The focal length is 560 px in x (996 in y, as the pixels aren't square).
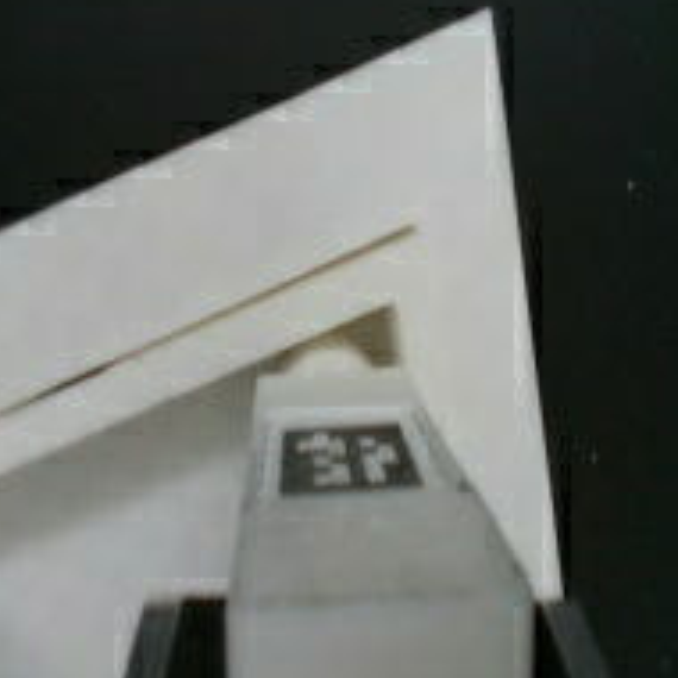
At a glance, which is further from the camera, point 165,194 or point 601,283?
point 601,283

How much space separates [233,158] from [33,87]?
62 millimetres

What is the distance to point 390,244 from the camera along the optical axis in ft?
0.389

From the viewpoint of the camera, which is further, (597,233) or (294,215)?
(597,233)

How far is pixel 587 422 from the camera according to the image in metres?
0.153

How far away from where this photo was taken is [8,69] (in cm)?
13.9

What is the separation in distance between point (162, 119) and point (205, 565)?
0.219 ft

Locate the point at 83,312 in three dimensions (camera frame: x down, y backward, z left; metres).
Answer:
(-0.003, -0.116, 0.053)

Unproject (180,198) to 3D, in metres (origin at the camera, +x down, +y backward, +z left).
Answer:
(-0.016, -0.115, 0.033)

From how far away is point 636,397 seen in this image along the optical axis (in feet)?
0.502

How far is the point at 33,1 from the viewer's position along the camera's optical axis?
138 millimetres

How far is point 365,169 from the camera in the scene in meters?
0.116

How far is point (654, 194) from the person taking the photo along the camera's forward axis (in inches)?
5.88

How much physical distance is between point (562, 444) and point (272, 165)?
9.0 centimetres

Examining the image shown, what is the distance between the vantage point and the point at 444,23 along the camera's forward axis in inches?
5.66

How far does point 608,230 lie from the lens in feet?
0.490

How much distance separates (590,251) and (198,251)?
3.96 inches

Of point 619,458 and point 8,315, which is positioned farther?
point 619,458

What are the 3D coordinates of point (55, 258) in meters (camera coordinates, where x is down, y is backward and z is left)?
(-0.009, -0.115, 0.059)

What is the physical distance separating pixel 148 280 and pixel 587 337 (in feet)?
0.364

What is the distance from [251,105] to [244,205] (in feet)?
0.108
